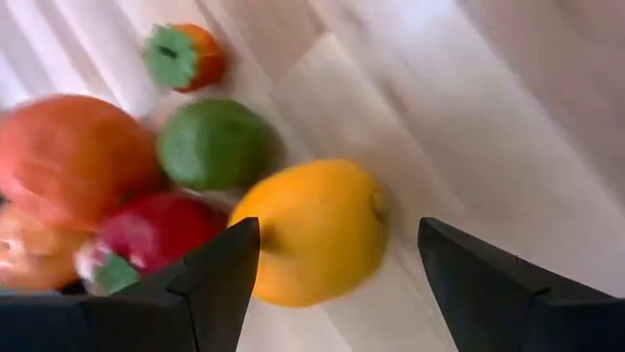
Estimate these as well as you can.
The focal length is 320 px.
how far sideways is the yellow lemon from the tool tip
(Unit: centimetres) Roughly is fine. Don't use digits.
one centimetre left

